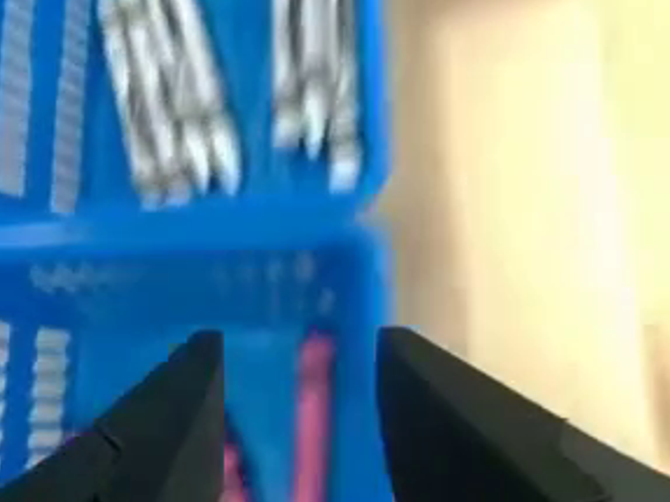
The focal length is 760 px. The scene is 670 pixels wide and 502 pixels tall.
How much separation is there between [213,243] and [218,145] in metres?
0.064

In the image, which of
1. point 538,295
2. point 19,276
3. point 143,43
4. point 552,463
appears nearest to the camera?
point 552,463

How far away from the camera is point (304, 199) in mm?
161

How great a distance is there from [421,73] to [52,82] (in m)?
0.111

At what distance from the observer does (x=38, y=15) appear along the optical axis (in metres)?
0.216

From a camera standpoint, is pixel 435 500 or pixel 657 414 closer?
pixel 435 500

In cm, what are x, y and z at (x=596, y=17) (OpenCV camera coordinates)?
(7.1, -6.5, 21.7)

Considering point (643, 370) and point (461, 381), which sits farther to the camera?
point (643, 370)

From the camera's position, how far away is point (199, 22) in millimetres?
231

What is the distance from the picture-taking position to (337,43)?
22.0 cm

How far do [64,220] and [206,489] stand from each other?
0.354 ft

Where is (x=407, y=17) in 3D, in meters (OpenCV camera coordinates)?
(0.021, -0.070, 0.228)

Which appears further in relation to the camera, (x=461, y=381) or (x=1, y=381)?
(x=1, y=381)

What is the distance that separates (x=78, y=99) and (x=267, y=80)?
0.061m

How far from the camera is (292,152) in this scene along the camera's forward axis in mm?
221

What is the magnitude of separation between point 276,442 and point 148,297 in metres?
0.053

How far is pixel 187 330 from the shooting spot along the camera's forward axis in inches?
8.57

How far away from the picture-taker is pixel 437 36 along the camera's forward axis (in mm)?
225

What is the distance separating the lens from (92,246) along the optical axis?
0.556ft

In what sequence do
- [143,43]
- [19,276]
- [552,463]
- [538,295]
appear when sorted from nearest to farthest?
[552,463] < [19,276] < [538,295] < [143,43]

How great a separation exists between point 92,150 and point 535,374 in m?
0.146

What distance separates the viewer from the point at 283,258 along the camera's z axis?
0.554 ft

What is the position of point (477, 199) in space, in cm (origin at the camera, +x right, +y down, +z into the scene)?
(3.8, -1.4, 21.2)
